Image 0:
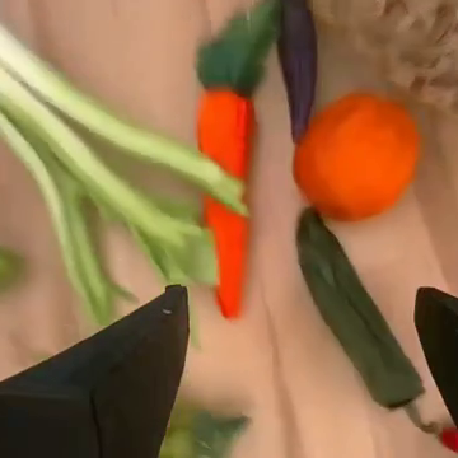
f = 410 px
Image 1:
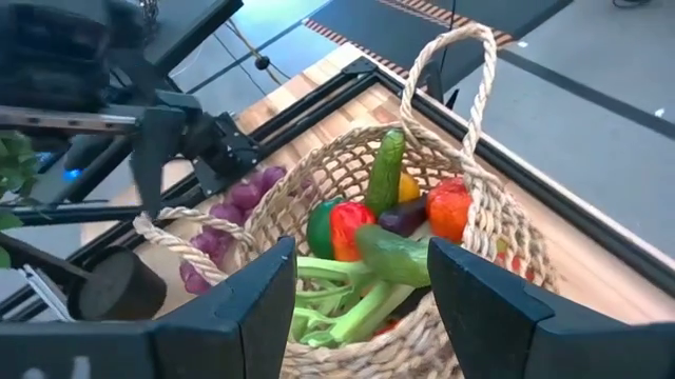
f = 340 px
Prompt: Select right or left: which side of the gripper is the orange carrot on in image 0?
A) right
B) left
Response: B) left

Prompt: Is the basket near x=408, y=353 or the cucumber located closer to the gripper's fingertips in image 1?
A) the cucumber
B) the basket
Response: B) the basket

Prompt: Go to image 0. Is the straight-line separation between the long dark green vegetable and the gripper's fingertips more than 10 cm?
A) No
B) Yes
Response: B) Yes

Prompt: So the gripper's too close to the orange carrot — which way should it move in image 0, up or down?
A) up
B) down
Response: B) down

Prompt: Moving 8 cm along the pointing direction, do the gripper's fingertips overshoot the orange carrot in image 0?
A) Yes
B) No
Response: B) No

